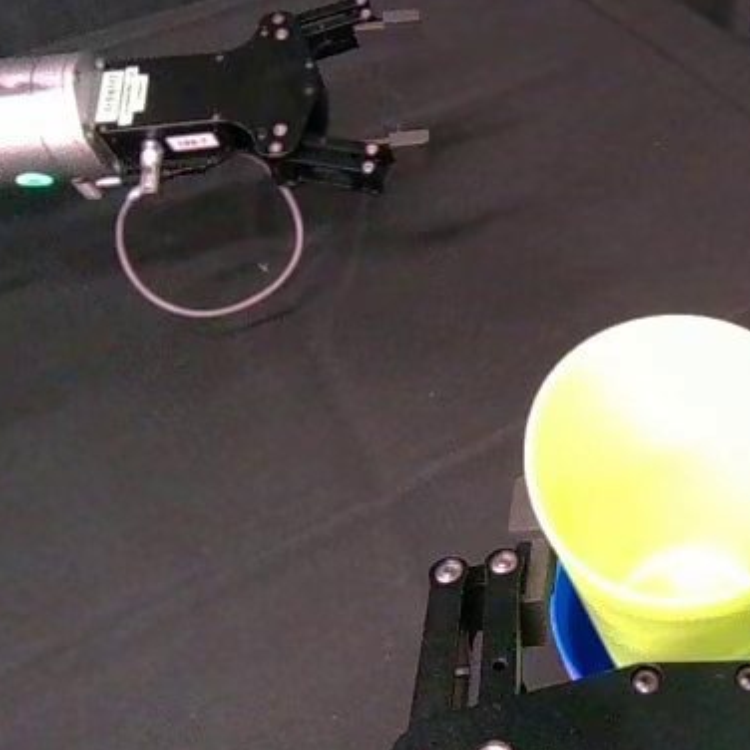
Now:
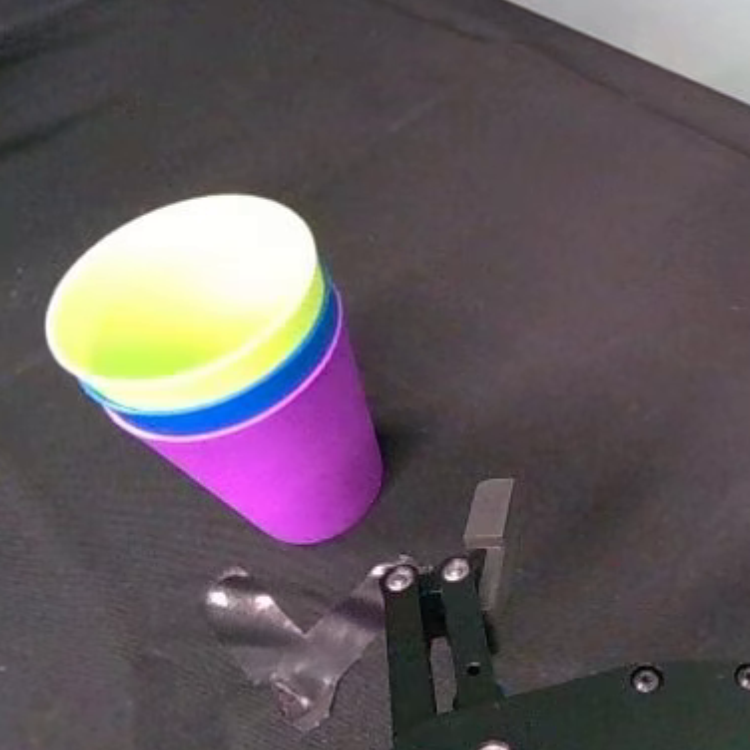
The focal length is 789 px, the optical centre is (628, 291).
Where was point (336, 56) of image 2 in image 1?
[729, 193]
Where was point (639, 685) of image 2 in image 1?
on the gripper
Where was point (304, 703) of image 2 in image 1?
out of view
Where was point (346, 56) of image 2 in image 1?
[739, 195]
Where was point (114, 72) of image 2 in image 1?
[527, 170]
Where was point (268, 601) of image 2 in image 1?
out of view
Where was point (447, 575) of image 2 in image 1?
on the gripper
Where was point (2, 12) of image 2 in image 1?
[442, 90]
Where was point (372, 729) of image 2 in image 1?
out of view
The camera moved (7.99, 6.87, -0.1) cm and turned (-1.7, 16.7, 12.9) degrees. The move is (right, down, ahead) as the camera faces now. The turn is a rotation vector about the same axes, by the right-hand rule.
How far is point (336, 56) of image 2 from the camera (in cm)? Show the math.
Same point in image 1: (729, 193)
Lens distortion: small
With the camera's turn undone = (729, 193) rotated by (1.7, -16.7, -12.9) degrees = (472, 174)
Parallax in x = 472 - 336 = 136 px
Pixels from centre = 472 - 628 = -156 px
Depth = (focal length * move right - pixels from centre * move ahead) / parallax = (789 * 7.99 - (-156) * (-0.1)) / 136 = (6304.11 - 15.6) / 136 = 6288.51 / 136 = 46.2 cm
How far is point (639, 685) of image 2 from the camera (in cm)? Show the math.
Same point in image 1: it moves with the camera, so can't triangulate
Depth by eye ~ 12.2 cm
